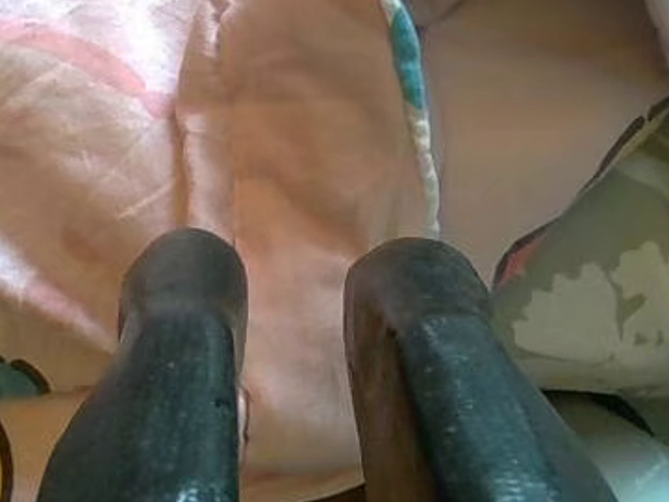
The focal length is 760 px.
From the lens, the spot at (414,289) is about 9cm away.
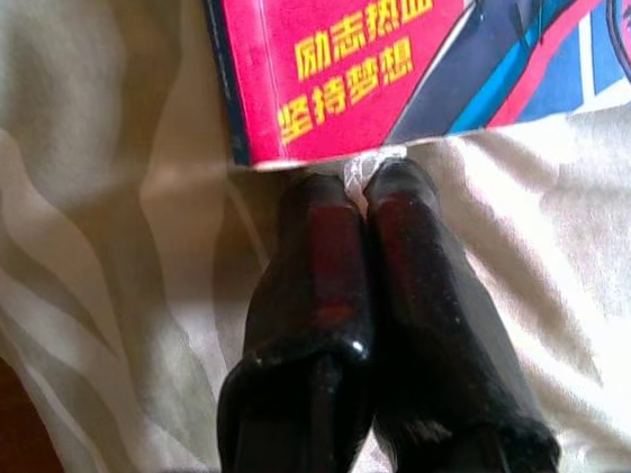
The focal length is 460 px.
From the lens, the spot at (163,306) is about 10cm away.
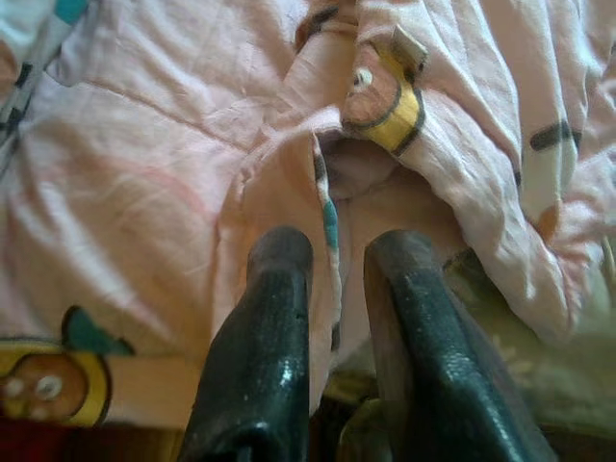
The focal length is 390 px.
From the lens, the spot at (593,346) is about 25cm away.
